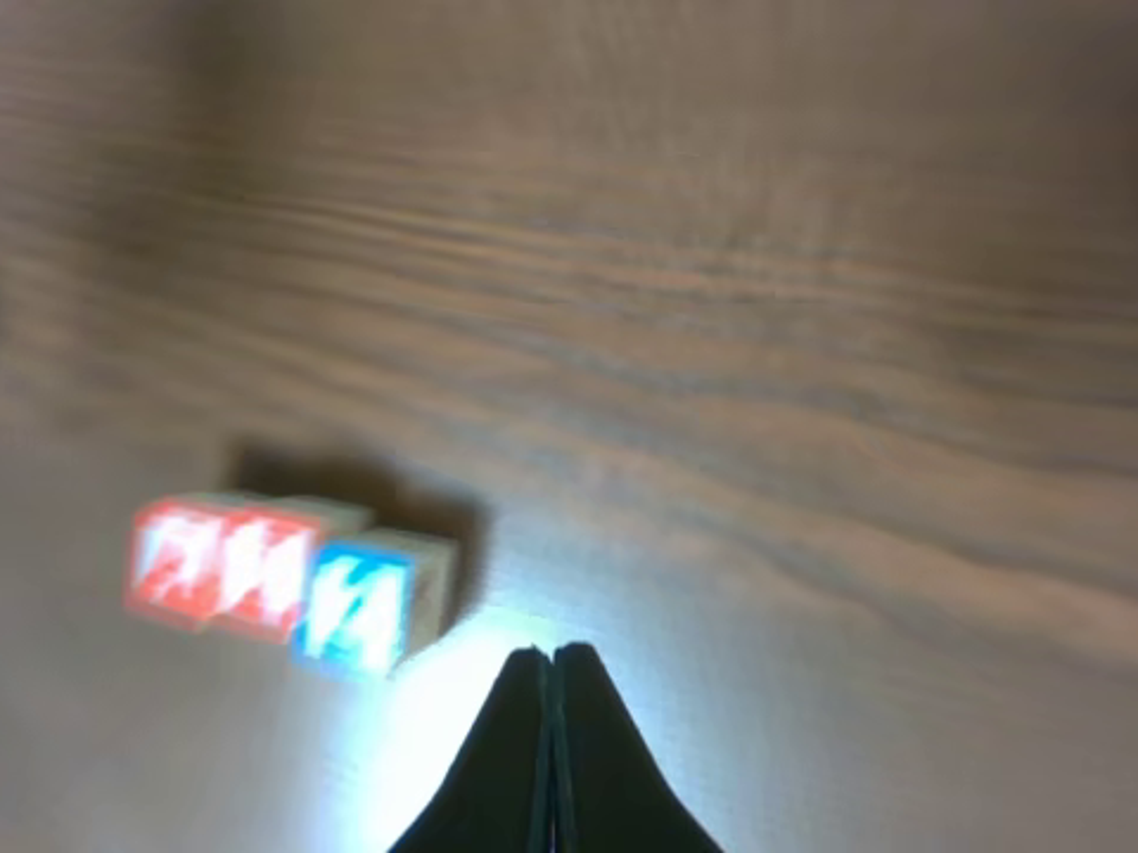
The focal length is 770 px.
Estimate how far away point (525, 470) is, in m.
0.227
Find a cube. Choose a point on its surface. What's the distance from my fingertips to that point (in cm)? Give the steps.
Where the fingertips would meet: pixel (538, 705), depth ≈ 9.5 cm
Cube: pixel (382, 579), depth ≈ 20.6 cm
Forward = object depth − fingertip depth = 20.6 − 9.5 = 11.1 cm
Right of the fingertips ≈ -4.2 cm
Down from the fingertips ≈ 0.7 cm
Distance = √(forward² + right² + down²) = √(11.1² + (-4.2)² + 0.7²) = 11.9 cm
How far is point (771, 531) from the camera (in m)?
0.204
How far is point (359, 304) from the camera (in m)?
0.245
